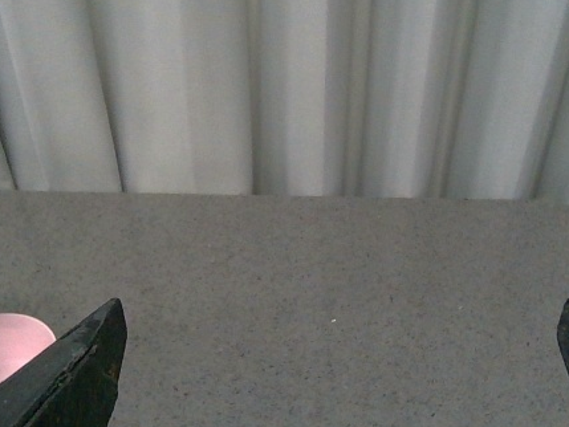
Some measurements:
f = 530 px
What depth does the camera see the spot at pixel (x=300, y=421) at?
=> 16.3 in.
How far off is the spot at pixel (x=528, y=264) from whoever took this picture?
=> 22.9 in.
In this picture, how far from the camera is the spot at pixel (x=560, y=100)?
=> 27.0 in.
